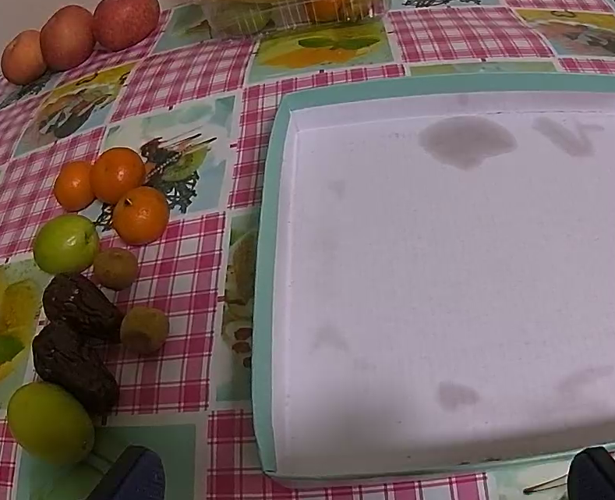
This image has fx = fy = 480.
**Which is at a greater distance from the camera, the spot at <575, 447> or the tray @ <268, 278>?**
the tray @ <268, 278>

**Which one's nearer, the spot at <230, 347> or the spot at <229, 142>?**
the spot at <230, 347>

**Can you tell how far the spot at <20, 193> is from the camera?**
36.2 cm

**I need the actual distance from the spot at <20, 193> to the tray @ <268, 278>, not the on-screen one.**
28.1 cm

